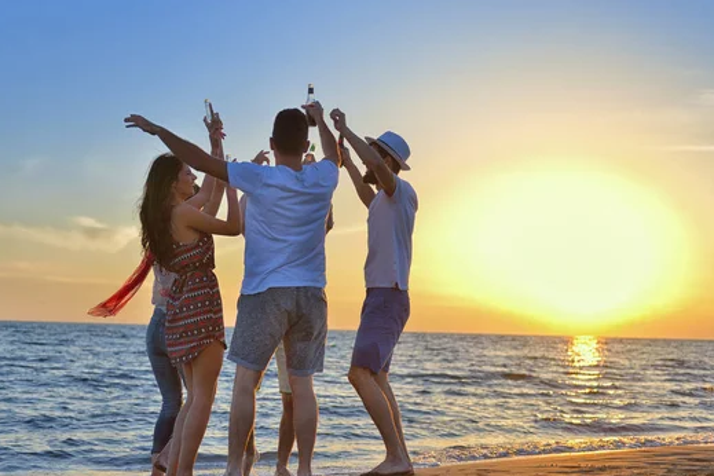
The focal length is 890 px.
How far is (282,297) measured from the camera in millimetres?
4788

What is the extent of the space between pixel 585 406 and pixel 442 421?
15.5 ft

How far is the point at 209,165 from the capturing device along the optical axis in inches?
180

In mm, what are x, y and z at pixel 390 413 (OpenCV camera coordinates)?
(204, 1086, 5555)

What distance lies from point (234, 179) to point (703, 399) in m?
20.0

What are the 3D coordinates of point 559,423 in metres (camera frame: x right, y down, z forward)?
(3.30, 3.02, 14.70)

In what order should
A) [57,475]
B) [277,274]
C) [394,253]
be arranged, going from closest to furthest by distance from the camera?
[277,274]
[394,253]
[57,475]

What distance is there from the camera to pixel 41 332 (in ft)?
203

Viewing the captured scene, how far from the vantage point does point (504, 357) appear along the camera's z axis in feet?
158

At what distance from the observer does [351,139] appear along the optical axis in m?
5.25

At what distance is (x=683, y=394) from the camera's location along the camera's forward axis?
23.8 metres

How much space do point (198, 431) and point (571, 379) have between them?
2624 centimetres

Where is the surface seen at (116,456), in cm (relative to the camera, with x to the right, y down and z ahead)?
(-280, 254, 1040)

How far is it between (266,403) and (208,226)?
451 inches

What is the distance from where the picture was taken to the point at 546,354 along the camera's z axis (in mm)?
57081

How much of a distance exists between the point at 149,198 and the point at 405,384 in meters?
19.9

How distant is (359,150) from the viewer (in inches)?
209

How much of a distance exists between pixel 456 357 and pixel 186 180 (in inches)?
1574

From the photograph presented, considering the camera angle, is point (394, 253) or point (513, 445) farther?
point (513, 445)

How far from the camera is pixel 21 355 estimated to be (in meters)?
32.0

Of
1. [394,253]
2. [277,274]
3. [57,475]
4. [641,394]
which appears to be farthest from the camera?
[641,394]

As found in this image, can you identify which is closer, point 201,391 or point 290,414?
point 201,391

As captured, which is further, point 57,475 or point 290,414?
point 57,475
